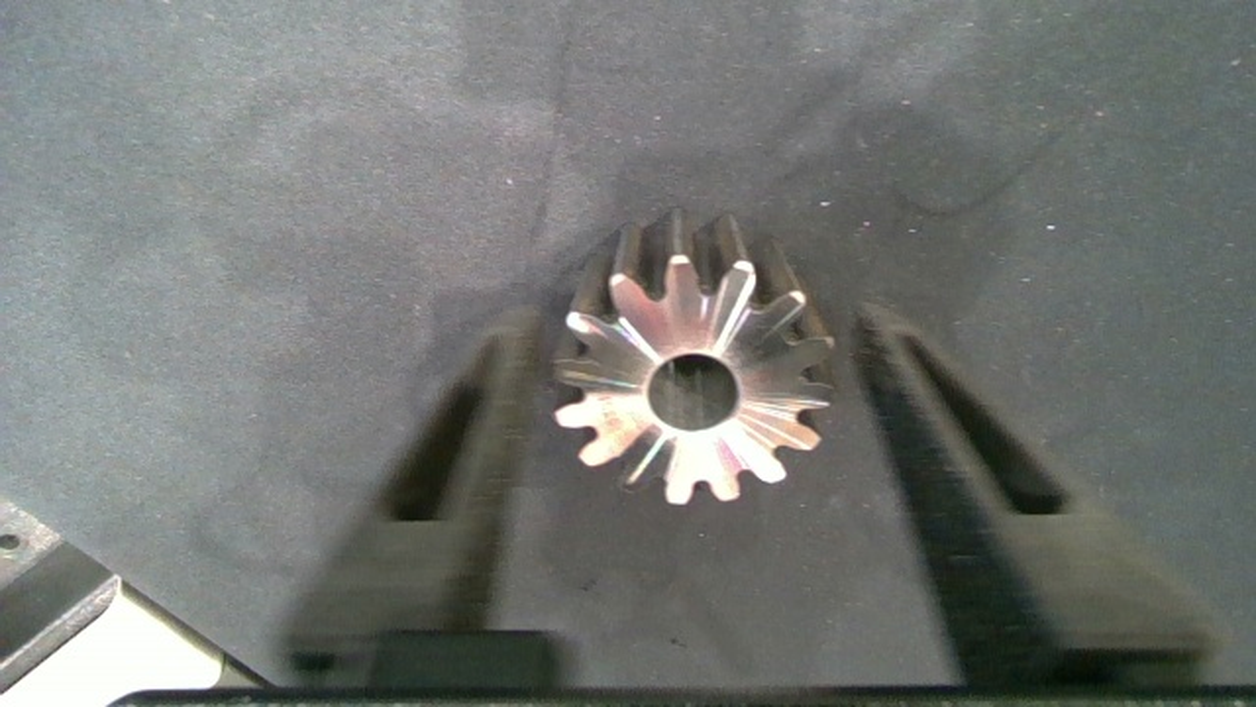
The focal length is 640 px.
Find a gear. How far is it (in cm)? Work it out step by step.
Location: (695, 354)
Opposite edges: (568, 321), (828, 396)
Size in the image = √((828 − 568)² + (396 − 321)²) = 271 px
Real size ≈ 4.4 cm
Distance from the camera = focal length × real size / size in the image = 640 × 4.4 / 271 = 10.4 cm
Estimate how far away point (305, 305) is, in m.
0.138
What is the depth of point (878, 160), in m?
0.119
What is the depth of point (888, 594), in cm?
17.2
